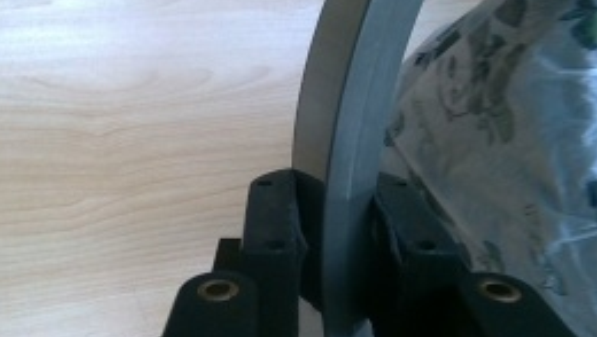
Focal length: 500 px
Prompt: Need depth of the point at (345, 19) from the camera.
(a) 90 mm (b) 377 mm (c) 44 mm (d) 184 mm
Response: (a) 90 mm

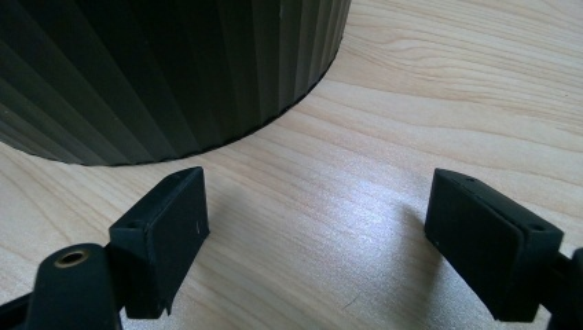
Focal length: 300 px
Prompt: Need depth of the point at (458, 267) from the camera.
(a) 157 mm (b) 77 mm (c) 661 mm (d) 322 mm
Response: (b) 77 mm

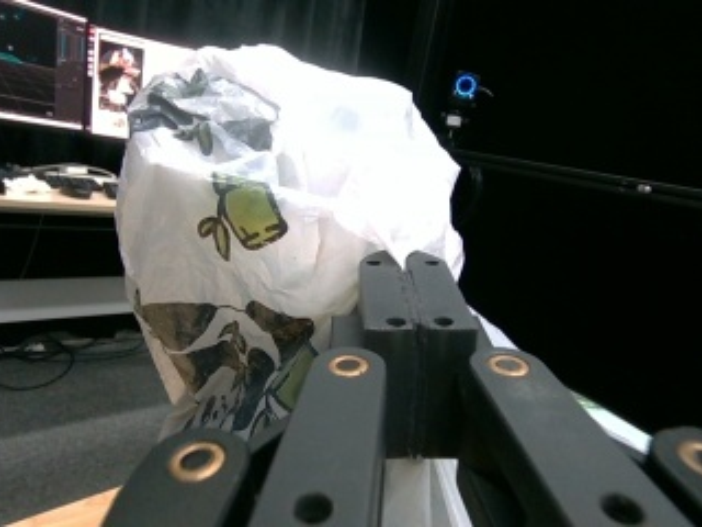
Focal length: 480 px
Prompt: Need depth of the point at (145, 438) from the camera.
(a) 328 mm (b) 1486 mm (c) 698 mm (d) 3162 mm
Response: (b) 1486 mm

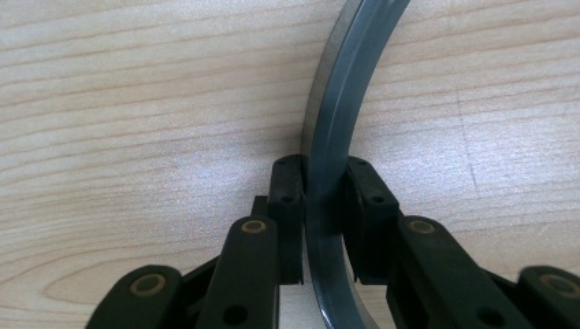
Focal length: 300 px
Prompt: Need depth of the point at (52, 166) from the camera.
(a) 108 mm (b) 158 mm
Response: (a) 108 mm

